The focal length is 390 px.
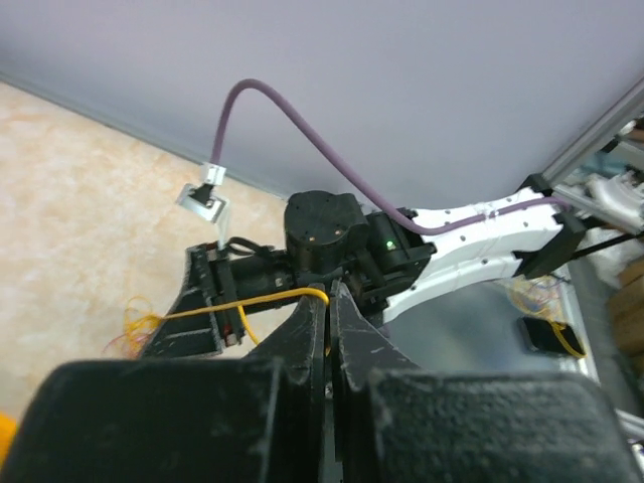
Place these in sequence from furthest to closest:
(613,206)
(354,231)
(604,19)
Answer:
(613,206), (604,19), (354,231)

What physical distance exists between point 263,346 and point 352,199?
0.849ft

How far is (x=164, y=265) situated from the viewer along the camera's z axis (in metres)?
0.591

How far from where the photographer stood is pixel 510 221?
437 mm

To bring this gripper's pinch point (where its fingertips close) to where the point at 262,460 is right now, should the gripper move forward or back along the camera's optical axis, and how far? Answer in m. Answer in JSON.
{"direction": "back", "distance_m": 0.117}

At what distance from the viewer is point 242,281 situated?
0.362 m

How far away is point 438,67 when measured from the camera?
0.583m

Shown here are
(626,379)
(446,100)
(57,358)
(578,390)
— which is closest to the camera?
(578,390)

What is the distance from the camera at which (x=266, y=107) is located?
0.688m

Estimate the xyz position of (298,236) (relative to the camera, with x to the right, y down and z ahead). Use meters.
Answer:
(-0.023, -0.004, 0.317)

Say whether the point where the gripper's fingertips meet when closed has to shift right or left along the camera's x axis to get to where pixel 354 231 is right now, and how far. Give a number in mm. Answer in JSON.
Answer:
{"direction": "right", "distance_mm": 22}

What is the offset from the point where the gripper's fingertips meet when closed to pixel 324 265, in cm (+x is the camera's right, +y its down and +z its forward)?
(-0.3, 0.1, 19.5)

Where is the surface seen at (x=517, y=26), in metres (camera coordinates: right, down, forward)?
(0.257, -0.290, 0.524)

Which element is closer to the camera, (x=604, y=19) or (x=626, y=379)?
(x=604, y=19)

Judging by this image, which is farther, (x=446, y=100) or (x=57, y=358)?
(x=446, y=100)

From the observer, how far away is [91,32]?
649 mm

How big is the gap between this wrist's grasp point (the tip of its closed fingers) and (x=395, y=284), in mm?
251

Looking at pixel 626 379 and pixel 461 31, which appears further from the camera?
pixel 626 379

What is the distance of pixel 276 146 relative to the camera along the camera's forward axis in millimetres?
745

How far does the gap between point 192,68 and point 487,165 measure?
535mm

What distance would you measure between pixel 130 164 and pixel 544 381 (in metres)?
0.755

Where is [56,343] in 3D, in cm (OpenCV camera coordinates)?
(-33.2, 12.5, 47.8)

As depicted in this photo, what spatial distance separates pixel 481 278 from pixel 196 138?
22.56 inches

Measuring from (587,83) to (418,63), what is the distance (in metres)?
0.243

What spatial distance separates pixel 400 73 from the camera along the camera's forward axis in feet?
1.969

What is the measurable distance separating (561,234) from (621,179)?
0.963m

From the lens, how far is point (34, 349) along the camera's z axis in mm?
465
